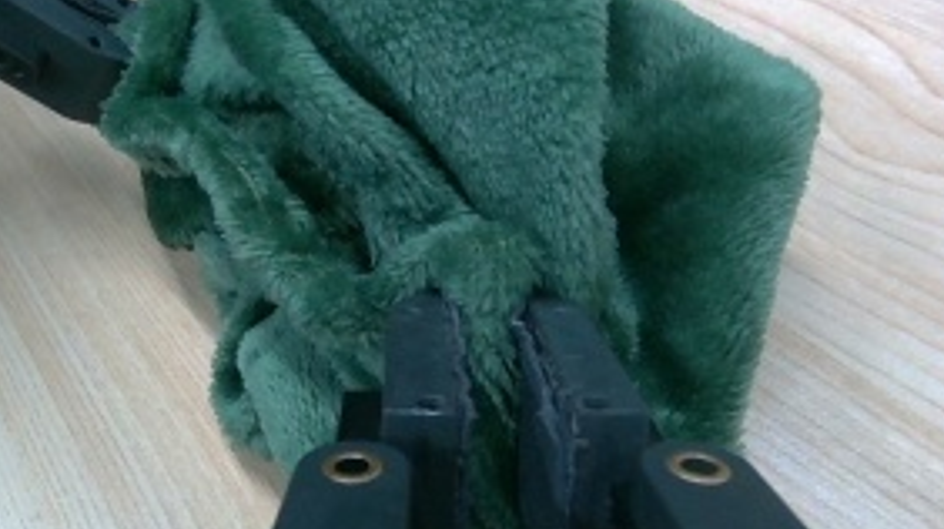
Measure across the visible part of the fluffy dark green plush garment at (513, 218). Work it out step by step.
Real span: about 13.2 cm
Endpoints: (106, 112), (770, 285)
Span in pixels = sqrt((770 - 106)^2 + (285 - 112)^2) = 686 px
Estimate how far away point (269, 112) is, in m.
0.121
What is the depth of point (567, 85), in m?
0.096
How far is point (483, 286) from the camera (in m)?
0.097
